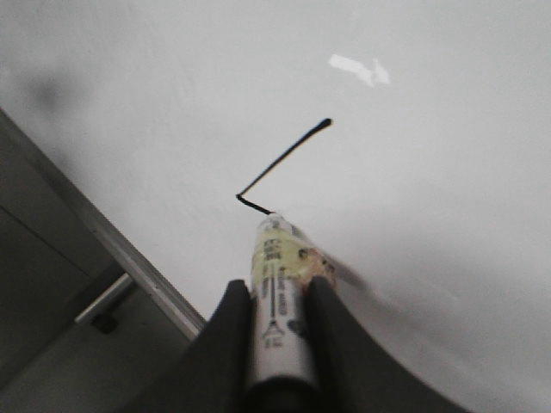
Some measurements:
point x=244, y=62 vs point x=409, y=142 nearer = point x=409, y=142
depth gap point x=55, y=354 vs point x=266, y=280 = 47.6 inches
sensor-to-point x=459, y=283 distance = 5.8 inches
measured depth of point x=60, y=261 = 46.6 inches
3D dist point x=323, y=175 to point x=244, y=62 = 2.7 inches
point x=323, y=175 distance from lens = 7.1 inches
